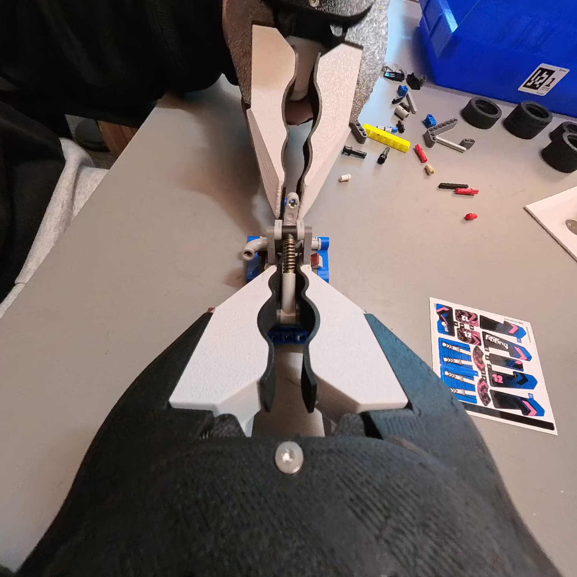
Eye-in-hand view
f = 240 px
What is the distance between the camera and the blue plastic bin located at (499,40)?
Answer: That's 28.6cm.
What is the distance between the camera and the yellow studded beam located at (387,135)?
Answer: That's 25.9cm.
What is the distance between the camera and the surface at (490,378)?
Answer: That's 17.0cm.
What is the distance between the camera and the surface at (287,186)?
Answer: That's 21.7cm.
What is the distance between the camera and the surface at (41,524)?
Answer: That's 11.0cm.
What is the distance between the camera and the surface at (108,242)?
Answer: That's 17.2cm.
